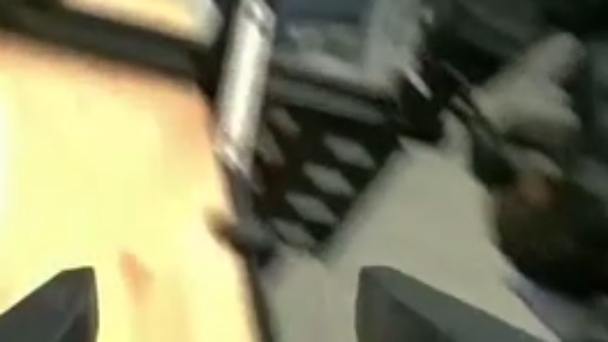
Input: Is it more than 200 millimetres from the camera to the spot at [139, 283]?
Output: Yes
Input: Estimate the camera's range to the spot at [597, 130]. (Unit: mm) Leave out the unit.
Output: 533
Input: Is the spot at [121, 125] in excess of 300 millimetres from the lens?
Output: Yes
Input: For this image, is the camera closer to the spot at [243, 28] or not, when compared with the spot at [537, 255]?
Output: No
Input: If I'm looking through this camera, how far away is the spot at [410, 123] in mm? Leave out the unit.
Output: 823
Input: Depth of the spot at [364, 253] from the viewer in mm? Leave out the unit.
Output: 2046
